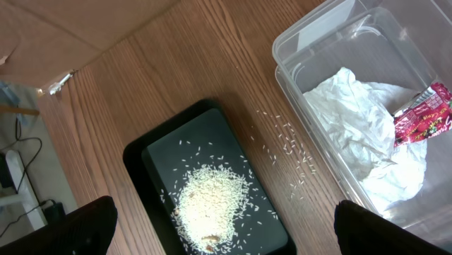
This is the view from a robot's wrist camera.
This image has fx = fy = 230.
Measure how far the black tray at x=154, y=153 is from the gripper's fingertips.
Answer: Looks like 340 millimetres.
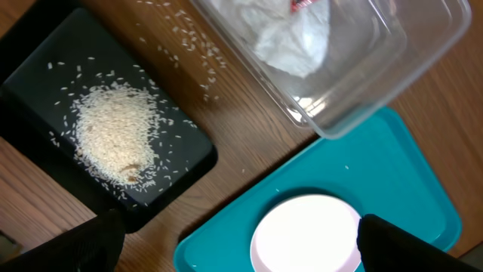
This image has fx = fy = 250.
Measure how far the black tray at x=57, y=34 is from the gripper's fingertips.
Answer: Looks like 352 millimetres.
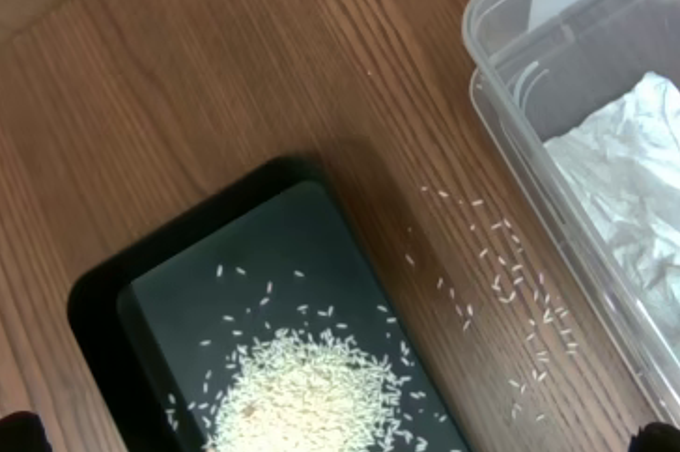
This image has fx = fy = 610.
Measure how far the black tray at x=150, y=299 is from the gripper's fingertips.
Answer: Looks like 340 millimetres.
